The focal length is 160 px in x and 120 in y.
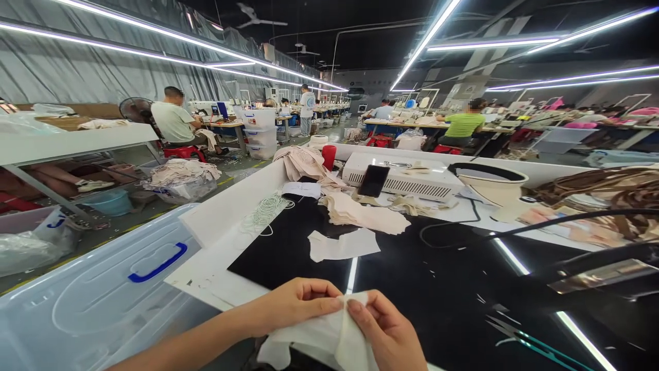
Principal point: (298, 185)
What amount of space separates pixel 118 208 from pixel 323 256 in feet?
6.769

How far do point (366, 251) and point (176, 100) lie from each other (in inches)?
104.29

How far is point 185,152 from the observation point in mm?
2122

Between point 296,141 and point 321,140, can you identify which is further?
point 296,141

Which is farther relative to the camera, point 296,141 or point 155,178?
point 296,141

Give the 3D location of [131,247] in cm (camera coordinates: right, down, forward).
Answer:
(-53.0, 26.3, 50.7)

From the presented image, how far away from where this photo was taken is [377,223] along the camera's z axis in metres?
0.461

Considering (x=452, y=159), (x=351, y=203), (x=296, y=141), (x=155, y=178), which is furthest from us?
(x=296, y=141)

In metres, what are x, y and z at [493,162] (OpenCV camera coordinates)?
(0.808, -0.126, 0.655)

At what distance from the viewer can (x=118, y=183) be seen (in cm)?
200.9

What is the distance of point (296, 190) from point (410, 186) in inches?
16.98

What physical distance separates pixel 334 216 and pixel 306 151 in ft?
1.225

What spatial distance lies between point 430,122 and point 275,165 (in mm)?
3655

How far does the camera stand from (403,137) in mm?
2716

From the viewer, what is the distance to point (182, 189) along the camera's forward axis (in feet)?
4.722

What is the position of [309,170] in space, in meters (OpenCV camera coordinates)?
(0.046, -0.079, 0.630)

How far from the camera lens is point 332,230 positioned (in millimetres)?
516

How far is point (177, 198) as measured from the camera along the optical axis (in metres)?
1.497

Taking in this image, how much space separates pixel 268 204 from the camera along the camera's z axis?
0.536 m

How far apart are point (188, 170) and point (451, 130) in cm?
371.1

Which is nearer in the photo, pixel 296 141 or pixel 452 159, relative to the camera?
pixel 452 159

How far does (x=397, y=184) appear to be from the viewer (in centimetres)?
61.1

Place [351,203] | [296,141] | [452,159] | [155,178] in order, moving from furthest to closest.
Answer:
[296,141] → [155,178] → [452,159] → [351,203]
